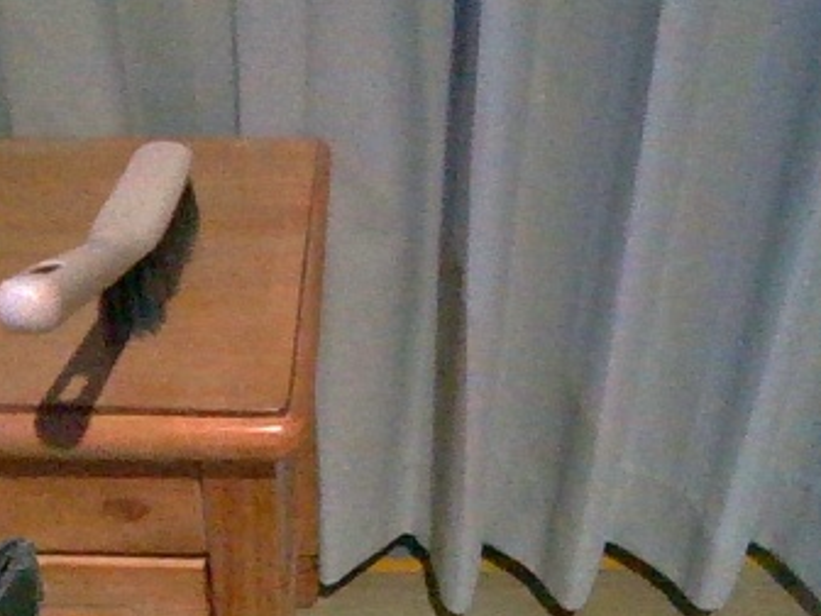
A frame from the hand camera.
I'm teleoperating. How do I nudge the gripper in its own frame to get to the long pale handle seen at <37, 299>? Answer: left by 12.4 centimetres, down by 9.2 centimetres, forward by 24.7 centimetres
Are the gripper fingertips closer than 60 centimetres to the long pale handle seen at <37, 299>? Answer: yep
